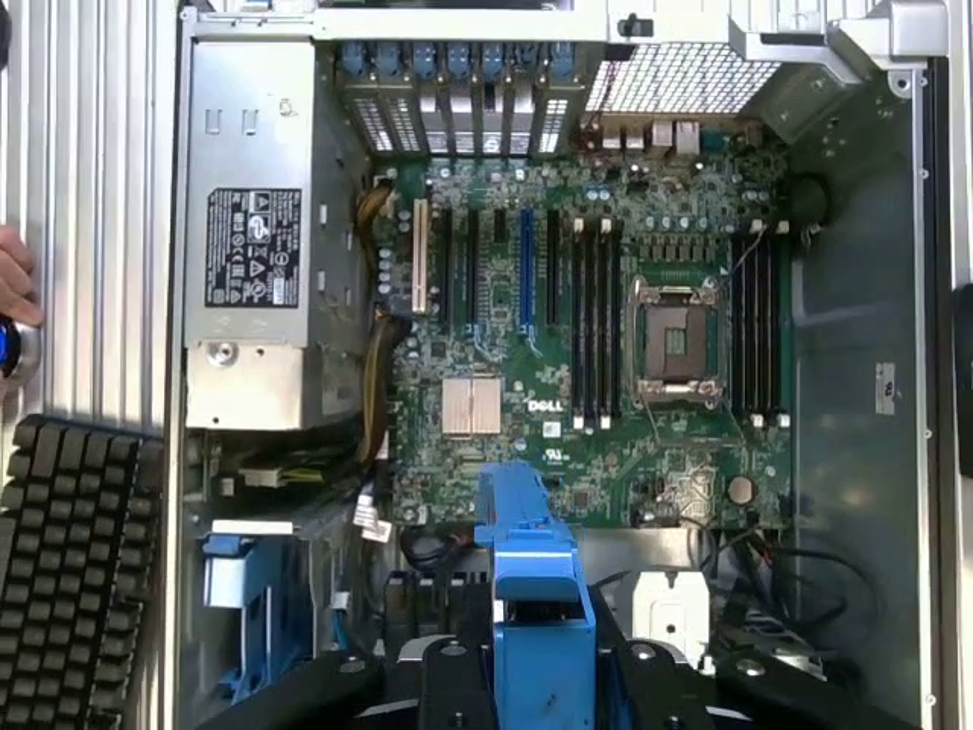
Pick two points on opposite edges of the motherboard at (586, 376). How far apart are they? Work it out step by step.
Physical size ≈ 28.8 cm
Endpoints: (579, 157), (592, 524)
Size in the image = sqrt((592 - 579)^2 + (524 - 157)^2) = 367 px
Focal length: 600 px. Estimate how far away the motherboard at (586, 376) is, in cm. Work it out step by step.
Distance from the camera = focal length * physical size / size in the image = 600 * 28.8 / 367 = 47.1 cm
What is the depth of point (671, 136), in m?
0.44
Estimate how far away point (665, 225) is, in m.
0.46
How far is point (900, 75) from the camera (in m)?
0.32
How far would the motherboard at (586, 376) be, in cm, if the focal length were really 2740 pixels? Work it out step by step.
Distance from the camera = focal length * physical size / size in the image = 2740 * 28.8 / 367 = 215.0 cm
